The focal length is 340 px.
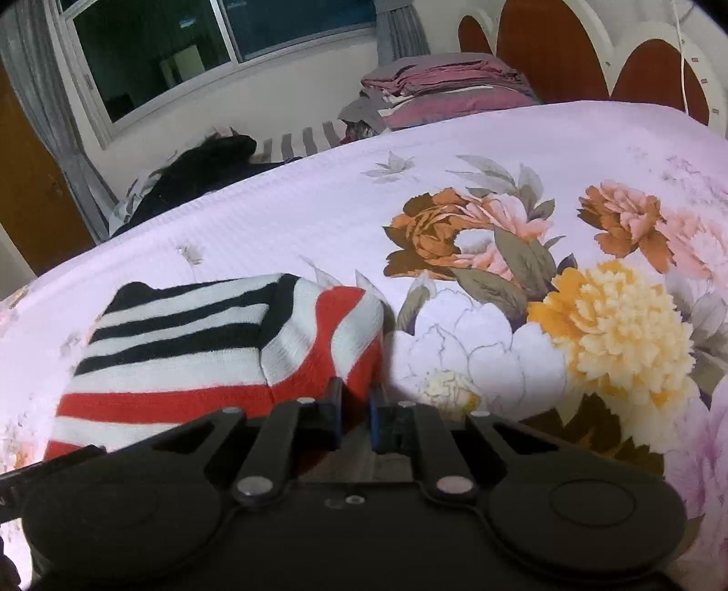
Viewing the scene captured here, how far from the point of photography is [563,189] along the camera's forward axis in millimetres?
245

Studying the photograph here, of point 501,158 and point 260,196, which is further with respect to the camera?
point 260,196

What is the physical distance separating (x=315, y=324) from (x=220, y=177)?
3.553 feet

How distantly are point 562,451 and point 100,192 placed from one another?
209.5 cm

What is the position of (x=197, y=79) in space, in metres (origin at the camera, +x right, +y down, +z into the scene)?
(-0.804, -1.158, 1.265)

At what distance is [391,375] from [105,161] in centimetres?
203.9

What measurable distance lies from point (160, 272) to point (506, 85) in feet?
3.049

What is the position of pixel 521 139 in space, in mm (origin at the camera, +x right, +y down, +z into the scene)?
(188, -196, 319)

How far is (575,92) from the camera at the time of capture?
715mm

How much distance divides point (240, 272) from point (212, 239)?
3.41 inches

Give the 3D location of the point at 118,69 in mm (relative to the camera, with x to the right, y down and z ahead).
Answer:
(-1267, -1275, 1097)

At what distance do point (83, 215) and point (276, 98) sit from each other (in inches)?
48.89

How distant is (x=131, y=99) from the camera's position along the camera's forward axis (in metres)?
1.240

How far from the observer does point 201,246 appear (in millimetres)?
324

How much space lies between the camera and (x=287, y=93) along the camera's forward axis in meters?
1.395

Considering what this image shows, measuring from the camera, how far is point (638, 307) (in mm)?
157

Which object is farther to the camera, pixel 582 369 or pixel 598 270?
pixel 598 270

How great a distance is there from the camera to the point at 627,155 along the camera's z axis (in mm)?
254

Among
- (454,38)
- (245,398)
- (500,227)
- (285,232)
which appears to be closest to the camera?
(245,398)

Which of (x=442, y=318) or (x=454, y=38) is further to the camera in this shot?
(x=454, y=38)

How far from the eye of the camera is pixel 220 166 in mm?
1058

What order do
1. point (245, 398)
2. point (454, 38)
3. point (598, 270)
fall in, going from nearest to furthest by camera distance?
point (245, 398), point (598, 270), point (454, 38)

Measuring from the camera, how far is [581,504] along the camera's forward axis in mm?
43
